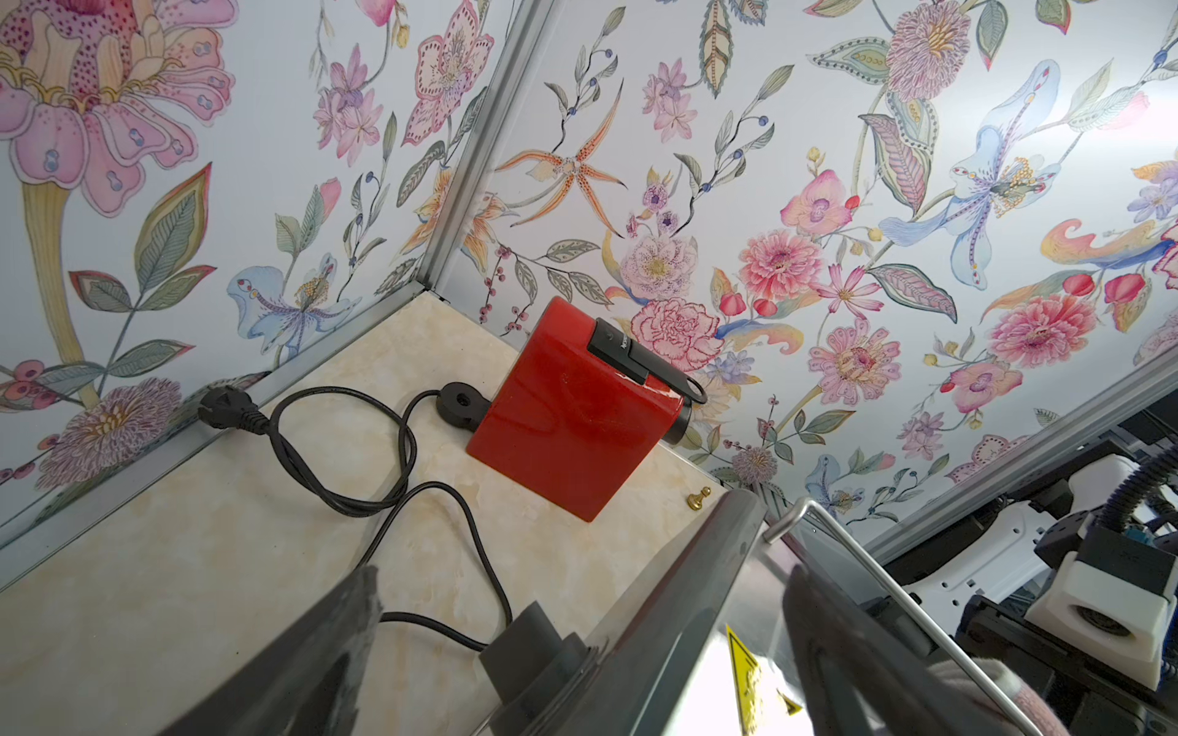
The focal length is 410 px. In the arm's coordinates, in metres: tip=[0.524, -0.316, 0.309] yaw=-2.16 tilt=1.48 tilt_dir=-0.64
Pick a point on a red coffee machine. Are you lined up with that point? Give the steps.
Red coffee machine: at (591, 400)
Going straight down, the gripper lands: below the picture
Offset right in the picture ≈ 0.098 m
Offset up in the picture ≈ 0.302 m
Picture right, in the arm's axes = (cos(yaw), sin(yaw)) = (cos(-2.16), sin(-2.16)) = (-0.556, -0.831)
Picture up, in the arm's axes = (-sin(yaw), cos(yaw)) = (0.831, -0.556)
Move = offset right · picture right + offset up · picture up = 0.098 · (-0.556, -0.831) + 0.302 · (0.831, -0.556) = (0.196, -0.249) m
Target = tip + move = (0.524, -0.316) + (0.196, -0.249) = (0.720, -0.565) m
Distance to move = √(0.196² + (-0.249)²) = 0.317 m
Lined up (within 0.02 m)? 0.317 ≥ 0.02, so no
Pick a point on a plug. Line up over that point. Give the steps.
Plug: at (227, 410)
Going straight down, the gripper lands: below the picture
Offset right in the picture ≈ -0.199 m
Offset up in the picture ≈ 0.222 m
Picture right, in the arm's axes = (cos(yaw), sin(yaw)) = (cos(-2.16), sin(-2.16)) = (-0.556, -0.831)
Picture up, in the arm's axes = (-sin(yaw), cos(yaw)) = (0.831, -0.556)
Move = offset right · picture right + offset up · picture up = -0.199 · (-0.556, -0.831) + 0.222 · (0.831, -0.556) = (0.295, 0.042) m
Target = tip + move = (0.524, -0.316) + (0.295, 0.042) = (0.819, -0.274) m
Distance to move = √(0.295² + 0.042²) = 0.298 m
Already lined up (within 0.02 m)? 0.298 ≥ 0.02, so no
